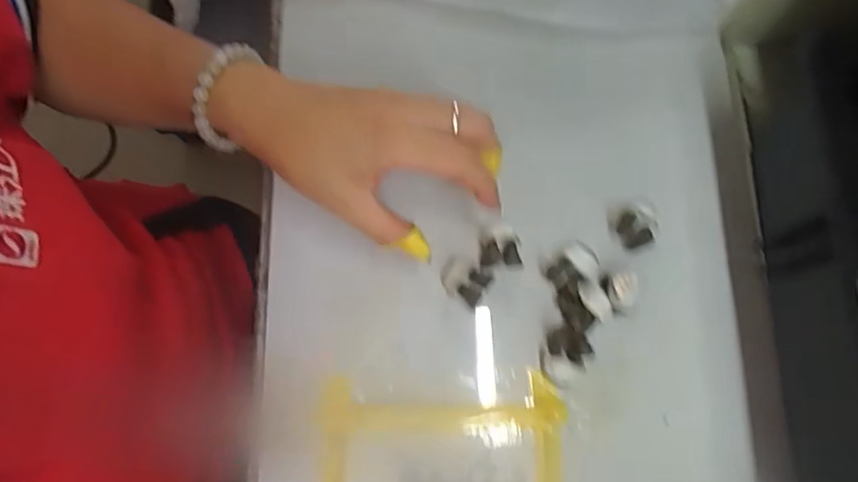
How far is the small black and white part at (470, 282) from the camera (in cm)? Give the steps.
Endpoints: (444, 266), (484, 291)
True span ≈ 2.9 cm
Span in pixels = √((484 − 444)² + (291 − 266)²) = 47 px
Focal length ≈ 580 px
Depth = focal length × true span / span in pixels = 580 × 2.9 / 47 = 35.8 cm
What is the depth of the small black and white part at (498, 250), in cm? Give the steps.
Endpoints: (478, 258), (521, 258)
True span ≈ 2.6 cm
Span in pixels = 521 − 478 = 43 px
Depth = focal length × true span / span in pixels = 580 × 2.6 / 43 = 35.1 cm
